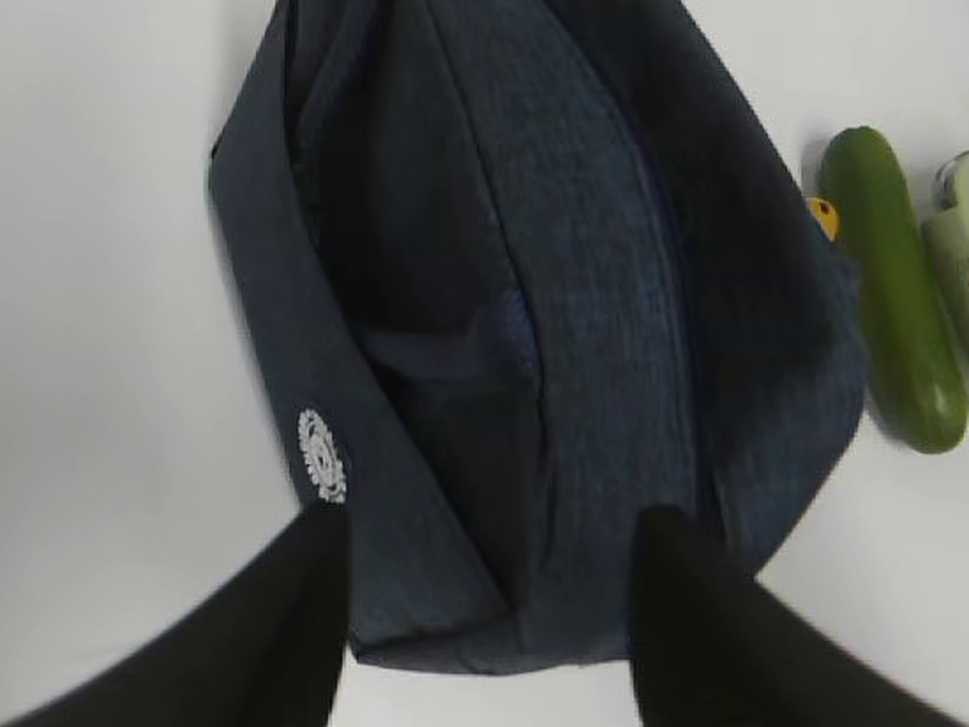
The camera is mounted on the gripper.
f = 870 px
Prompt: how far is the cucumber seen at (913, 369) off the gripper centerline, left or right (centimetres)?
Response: Around 18.7 cm right.

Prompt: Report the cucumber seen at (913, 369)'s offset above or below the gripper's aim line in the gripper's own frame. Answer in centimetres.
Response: It's 8.5 cm down.

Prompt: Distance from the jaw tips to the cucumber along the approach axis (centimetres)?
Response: The cucumber: 25.1 cm.

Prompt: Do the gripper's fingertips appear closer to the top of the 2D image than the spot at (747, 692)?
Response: Yes.

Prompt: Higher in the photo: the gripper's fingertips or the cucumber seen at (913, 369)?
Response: The cucumber seen at (913, 369) is higher in the photo.

